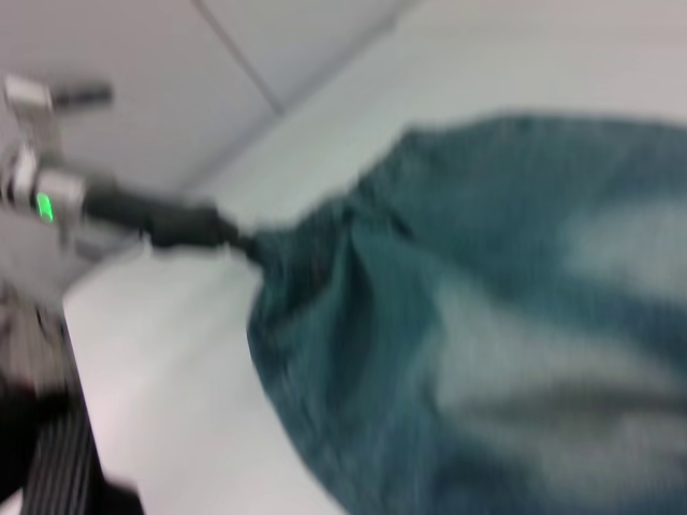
- Which of the spot at (541, 400) and the spot at (108, 17) is at the greater distance from the camera?
Options: the spot at (108, 17) | the spot at (541, 400)
- the spot at (108, 17)
- I'm wondering how far the spot at (108, 17) is from the spot at (189, 351).
Options: 76.7 centimeters | 40.6 centimeters
- 40.6 centimeters
- What's the depth to the spot at (189, 351)?
Options: 38.2 centimeters | 15.6 centimeters | 24.4 centimeters | 59.9 centimeters
- 59.9 centimeters
- Work out how far the spot at (539, 411) is from the camera's viewpoint.
Options: 34.3 centimeters | 10.9 centimeters | 19.3 centimeters
- 34.3 centimeters
- Which one is more in the foreground, the spot at (290, 376) or the spot at (651, 329)?
Options: the spot at (290, 376) | the spot at (651, 329)
- the spot at (651, 329)
